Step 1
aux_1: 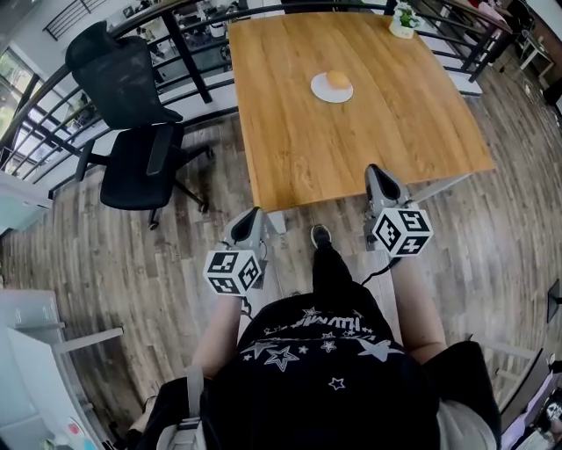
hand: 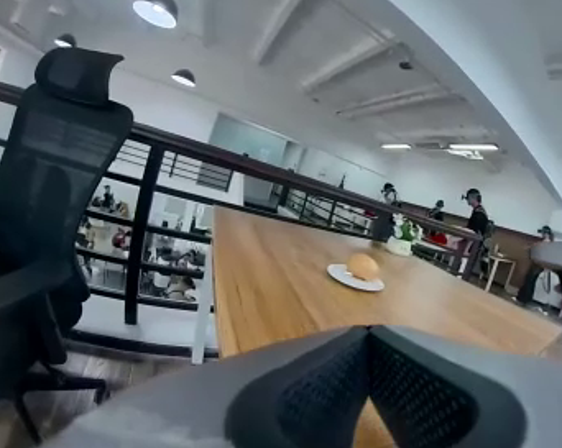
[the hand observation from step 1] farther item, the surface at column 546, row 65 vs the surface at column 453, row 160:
The surface at column 453, row 160.
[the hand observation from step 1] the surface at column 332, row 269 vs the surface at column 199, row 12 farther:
The surface at column 199, row 12.
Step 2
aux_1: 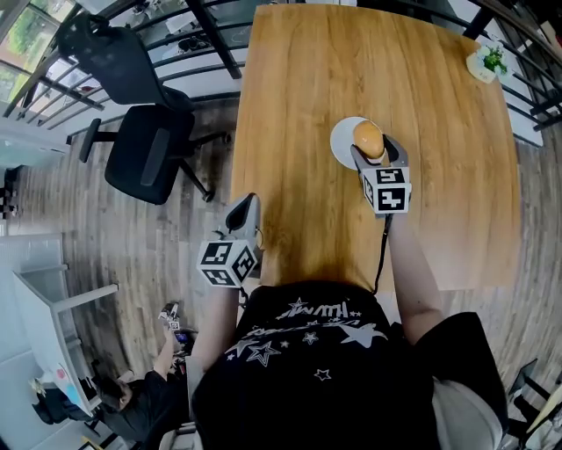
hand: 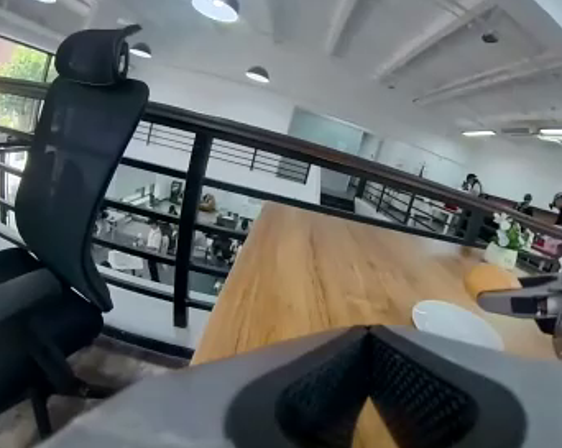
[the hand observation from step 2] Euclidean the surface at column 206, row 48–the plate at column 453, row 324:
6.94 meters.
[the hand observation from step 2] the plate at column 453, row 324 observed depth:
0.32 meters.
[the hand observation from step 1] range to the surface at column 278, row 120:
6.18 meters.
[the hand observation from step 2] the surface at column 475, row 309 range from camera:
0.38 meters.
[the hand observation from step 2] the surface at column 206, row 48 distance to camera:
5.29 meters.
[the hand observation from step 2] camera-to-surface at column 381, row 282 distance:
0.44 meters.
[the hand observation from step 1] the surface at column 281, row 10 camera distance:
3.47 meters.
